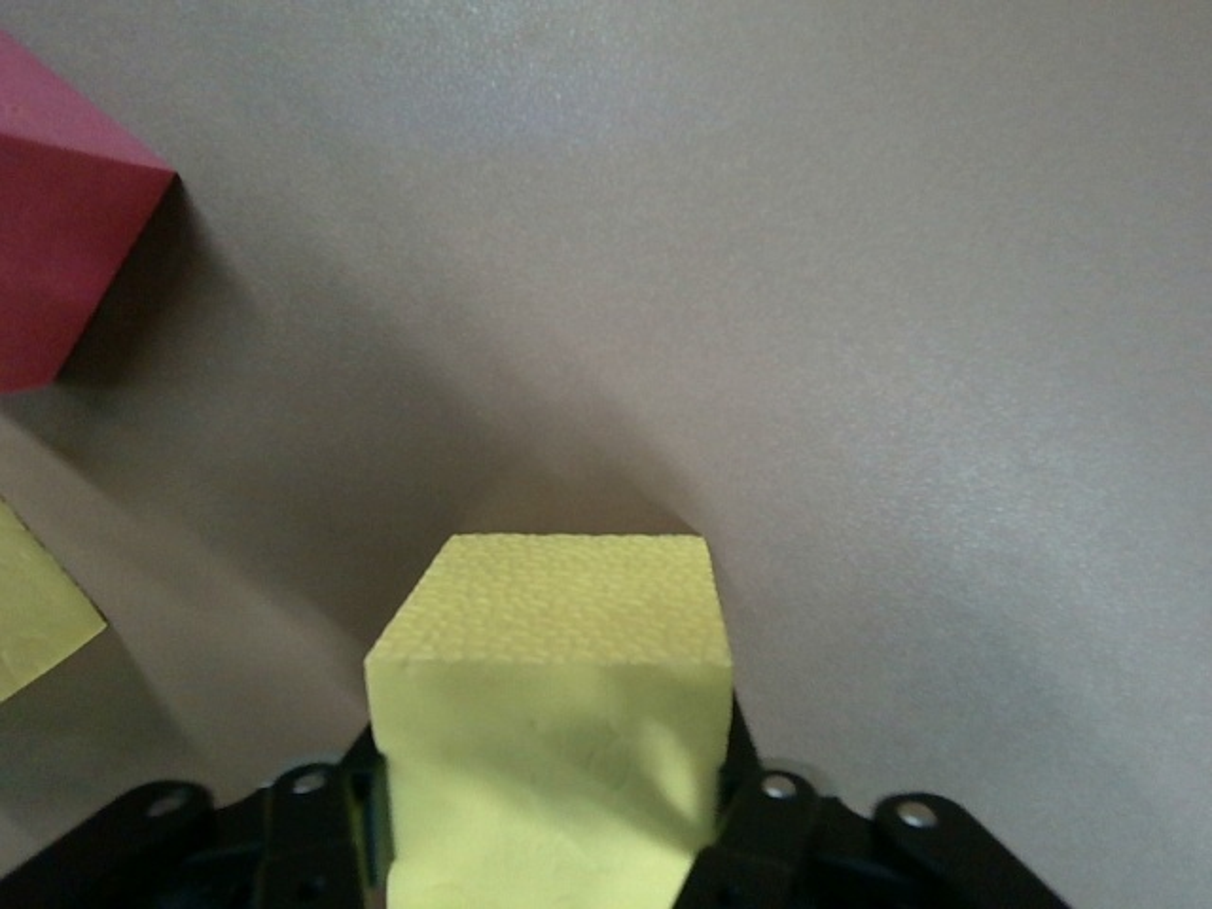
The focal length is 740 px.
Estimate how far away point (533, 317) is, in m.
0.160
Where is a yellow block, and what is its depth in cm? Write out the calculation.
Pixel: (550, 677)
Edges: (372, 721), (728, 721)
Size in pixels = 728 − 372 = 356 px
True size ≈ 5.9 cm
Distance = focal length × true size / size in pixels = 740 × 5.9 / 356 = 12.3 cm
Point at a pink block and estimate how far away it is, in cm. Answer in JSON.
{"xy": [82, 184], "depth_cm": 14.0}
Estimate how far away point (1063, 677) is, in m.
0.175
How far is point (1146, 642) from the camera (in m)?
0.171
